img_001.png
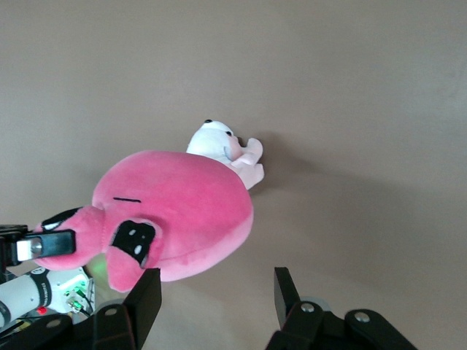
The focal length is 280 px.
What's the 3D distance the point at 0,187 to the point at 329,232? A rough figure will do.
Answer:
135 centimeters
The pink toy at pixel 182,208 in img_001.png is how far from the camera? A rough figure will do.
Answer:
26 centimeters
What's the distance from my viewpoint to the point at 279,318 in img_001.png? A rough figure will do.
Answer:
14 centimeters
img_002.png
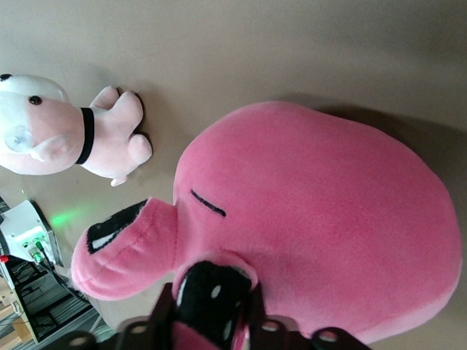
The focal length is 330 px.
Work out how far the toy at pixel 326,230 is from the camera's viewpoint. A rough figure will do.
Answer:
15 centimeters
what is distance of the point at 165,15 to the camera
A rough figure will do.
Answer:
35 centimeters
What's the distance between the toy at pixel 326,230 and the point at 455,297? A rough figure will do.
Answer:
17 centimeters
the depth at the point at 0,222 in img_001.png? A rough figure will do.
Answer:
125 centimeters
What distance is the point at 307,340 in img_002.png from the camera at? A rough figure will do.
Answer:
11 centimeters
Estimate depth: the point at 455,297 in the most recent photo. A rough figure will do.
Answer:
24 centimeters
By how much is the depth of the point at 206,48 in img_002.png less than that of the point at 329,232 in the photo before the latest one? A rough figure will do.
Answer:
25 centimeters
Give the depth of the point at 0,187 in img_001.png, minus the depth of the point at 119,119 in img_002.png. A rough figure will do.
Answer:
78 centimeters
